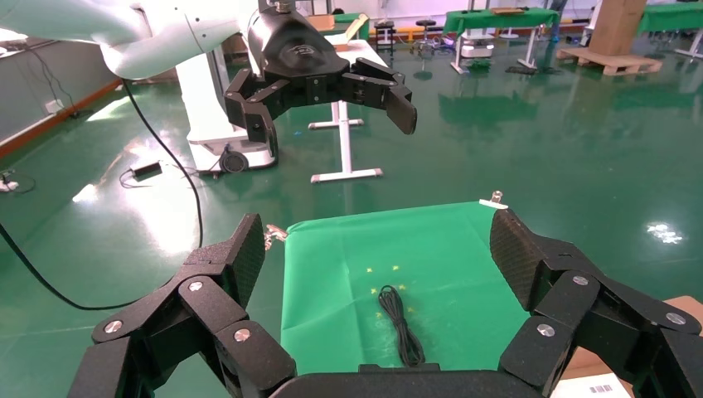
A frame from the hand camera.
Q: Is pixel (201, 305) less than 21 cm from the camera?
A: yep
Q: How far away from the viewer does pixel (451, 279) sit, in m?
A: 0.79 m
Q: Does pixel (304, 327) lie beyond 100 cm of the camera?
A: nope
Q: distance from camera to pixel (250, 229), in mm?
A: 133 mm
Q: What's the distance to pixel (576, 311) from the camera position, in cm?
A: 9 cm
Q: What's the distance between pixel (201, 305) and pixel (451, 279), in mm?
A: 757 mm
